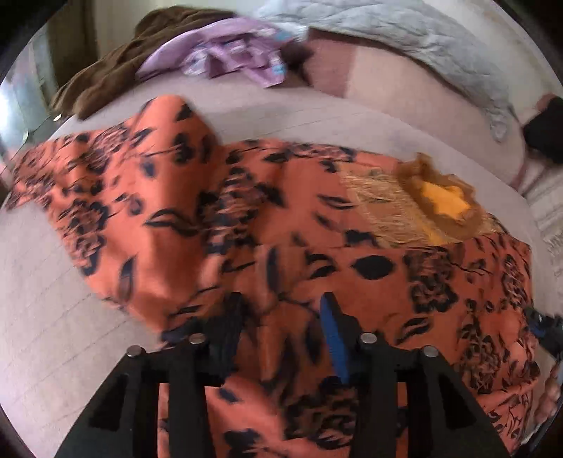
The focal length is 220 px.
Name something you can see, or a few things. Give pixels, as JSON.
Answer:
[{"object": "orange floral garment", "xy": [267, 225]}, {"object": "bed", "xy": [52, 334]}]

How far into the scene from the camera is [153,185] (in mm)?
123

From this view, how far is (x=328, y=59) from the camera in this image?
337mm

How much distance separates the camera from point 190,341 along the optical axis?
2.88 inches

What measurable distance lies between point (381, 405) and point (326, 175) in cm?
18.4

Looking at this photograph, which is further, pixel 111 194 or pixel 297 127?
pixel 297 127

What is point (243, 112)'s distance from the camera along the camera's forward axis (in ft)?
0.911

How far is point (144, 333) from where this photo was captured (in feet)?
0.406

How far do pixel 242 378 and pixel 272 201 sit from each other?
0.408ft

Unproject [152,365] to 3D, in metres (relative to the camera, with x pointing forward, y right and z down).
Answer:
(0.062, -0.049, 0.047)

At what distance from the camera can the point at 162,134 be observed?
13.2cm

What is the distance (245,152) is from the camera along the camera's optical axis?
18.5 cm

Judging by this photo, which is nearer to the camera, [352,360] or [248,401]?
[352,360]

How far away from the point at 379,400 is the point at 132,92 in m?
0.551

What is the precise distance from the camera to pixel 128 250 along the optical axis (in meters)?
0.111

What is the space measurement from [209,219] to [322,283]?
8.6 centimetres

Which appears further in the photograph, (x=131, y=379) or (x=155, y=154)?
(x=155, y=154)

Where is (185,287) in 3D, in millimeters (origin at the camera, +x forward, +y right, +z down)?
(116, -56, 26)
